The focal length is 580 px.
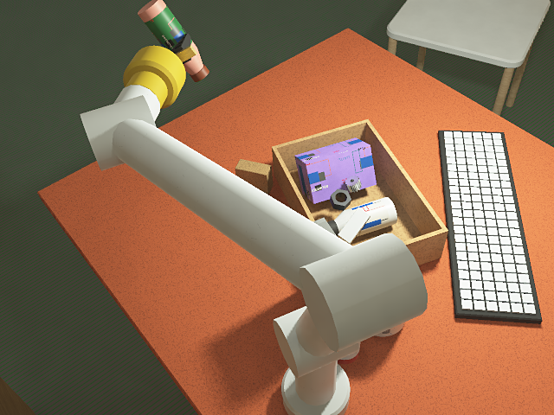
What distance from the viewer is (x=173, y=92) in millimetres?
820

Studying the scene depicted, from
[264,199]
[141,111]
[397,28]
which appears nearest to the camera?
[264,199]

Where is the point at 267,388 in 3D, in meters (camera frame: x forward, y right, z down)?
(0.865, -0.014, 0.270)

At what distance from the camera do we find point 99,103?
2.454 metres

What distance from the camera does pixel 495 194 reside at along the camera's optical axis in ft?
3.497

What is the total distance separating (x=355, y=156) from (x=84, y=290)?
1.149 metres

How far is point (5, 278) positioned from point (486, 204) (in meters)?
1.528

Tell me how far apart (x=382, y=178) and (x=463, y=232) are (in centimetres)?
19.3

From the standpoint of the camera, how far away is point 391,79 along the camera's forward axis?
1329 millimetres

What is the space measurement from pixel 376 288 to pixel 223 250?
2.003 ft

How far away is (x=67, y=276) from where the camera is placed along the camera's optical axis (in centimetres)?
187.8

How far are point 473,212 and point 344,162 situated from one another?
247 millimetres

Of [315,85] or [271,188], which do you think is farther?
[315,85]

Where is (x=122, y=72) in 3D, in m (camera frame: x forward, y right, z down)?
(2.590, -0.689, -0.604)

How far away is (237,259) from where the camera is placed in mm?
1022

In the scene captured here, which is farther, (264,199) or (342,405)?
(342,405)

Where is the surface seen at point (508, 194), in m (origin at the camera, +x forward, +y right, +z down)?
(1.063, 0.424, -0.023)

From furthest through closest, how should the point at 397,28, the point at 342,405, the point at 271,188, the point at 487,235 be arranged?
the point at 397,28, the point at 271,188, the point at 487,235, the point at 342,405

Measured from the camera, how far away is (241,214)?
54.9 centimetres

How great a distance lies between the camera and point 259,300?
965 millimetres

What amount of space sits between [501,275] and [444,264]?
0.093m

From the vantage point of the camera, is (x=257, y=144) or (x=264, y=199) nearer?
(x=264, y=199)

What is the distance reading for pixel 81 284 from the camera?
72.95 inches
